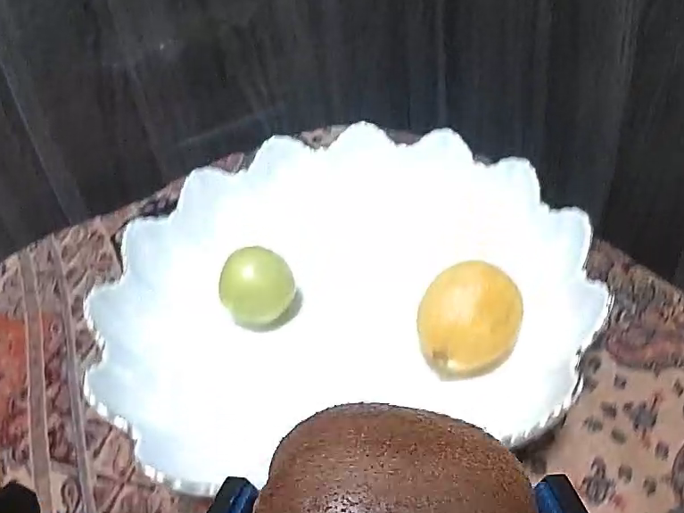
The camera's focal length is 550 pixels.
Question: Which side is the white scalloped bowl at 365,218 on compared to the green fruit at 255,286 in the image, right or left?
[A] left
[B] right
Answer: B

Question: Looking at this image, is the white scalloped bowl at 365,218 placed to the right or the left of the yellow fruit at 468,315?
[A] left
[B] right
Answer: A

Question: Is the yellow fruit at 468,315 too broad to fit between fingers with a 2.2 centimetres opening?
[A] No
[B] Yes
Answer: B

Question: Is the green fruit at 255,286 wider than 9.4 centimetres across?
[A] No
[B] Yes
Answer: A

Question: Which vertical direction in the frame gets the white scalloped bowl at 365,218 over to the yellow fruit at 468,315?
[A] down
[B] up
Answer: A

